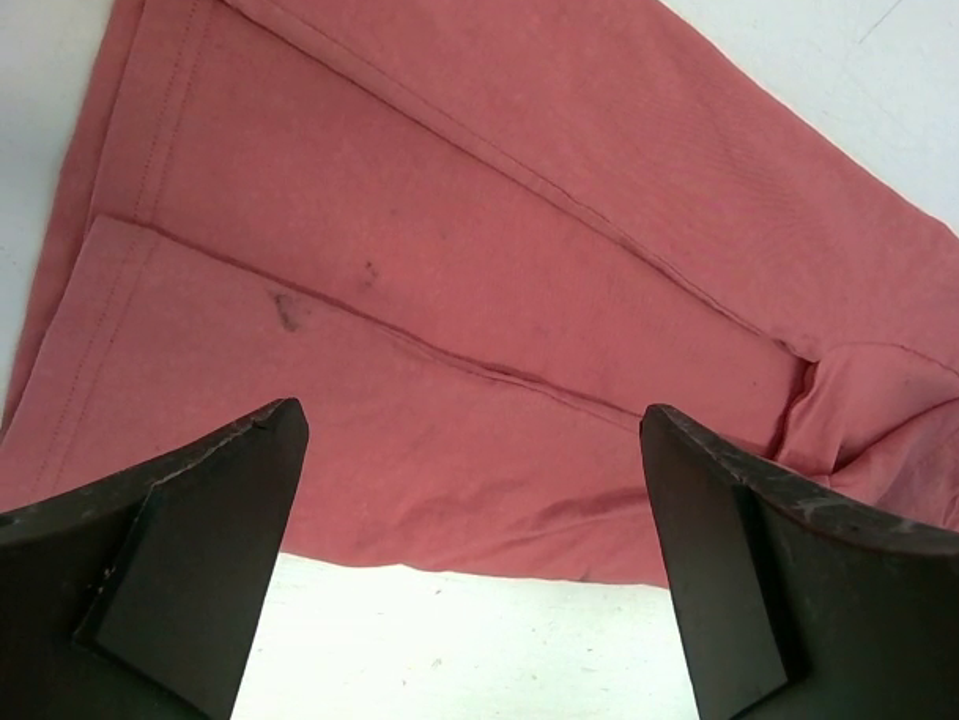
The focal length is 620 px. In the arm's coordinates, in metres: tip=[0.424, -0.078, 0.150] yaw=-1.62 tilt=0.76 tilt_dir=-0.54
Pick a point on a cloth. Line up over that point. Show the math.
Cloth: pixel (477, 208)
Where the gripper would land: (359, 324)
Error right in the image ≈ 0.055 m
Error up in the image ≈ 0.048 m
Image right, in the arm's axes = (cos(yaw), sin(yaw)) = (cos(-1.62), sin(-1.62)) = (-0.049, -0.999)
Image up, in the arm's axes = (-sin(yaw), cos(yaw)) = (0.999, -0.049)
Move = error right × image right + error up × image up = 0.055 × (-0.049, -0.999) + 0.048 × (0.999, -0.049) = (0.045, -0.057) m
New position = tip + move = (0.424, -0.078) + (0.045, -0.057) = (0.469, -0.135) m
Distance to move = √(0.045² + (-0.057)²) = 0.073 m
Lined up to begin with (within 0.02 m)? 0.073 ≥ 0.02, so no
